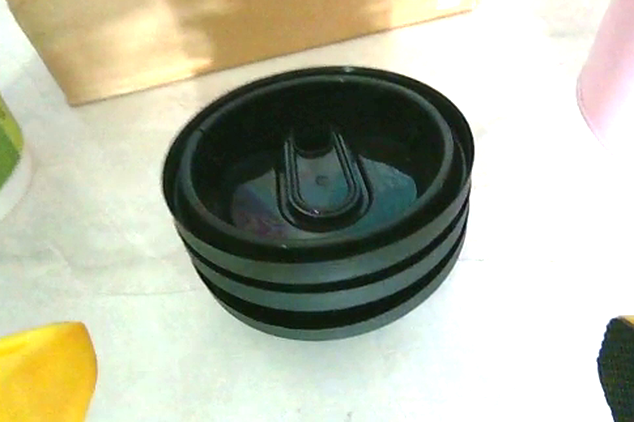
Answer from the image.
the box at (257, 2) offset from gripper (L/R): Left 3.8cm.
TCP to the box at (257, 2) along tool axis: 16.0cm.
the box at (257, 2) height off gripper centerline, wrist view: Up 3.4cm.
